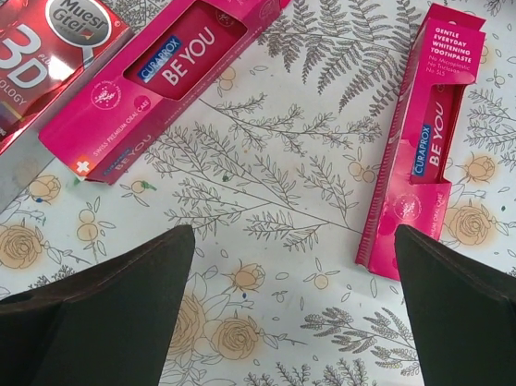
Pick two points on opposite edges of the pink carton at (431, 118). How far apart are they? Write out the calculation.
Physical size ≈ 16.9 cm
Endpoints: (390, 277), (459, 12)
Size in the image = √((459 - 390)² + (277 - 12)²) = 274 px
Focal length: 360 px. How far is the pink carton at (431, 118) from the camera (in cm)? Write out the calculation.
Depth = focal length × physical size / size in the image = 360 × 16.9 / 274 = 22.2 cm
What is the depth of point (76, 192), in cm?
22.8
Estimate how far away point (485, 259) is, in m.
0.244
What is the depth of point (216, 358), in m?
0.227
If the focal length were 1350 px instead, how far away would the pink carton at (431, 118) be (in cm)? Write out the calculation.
Depth = focal length × physical size / size in the image = 1350 × 16.9 / 274 = 83.3 cm
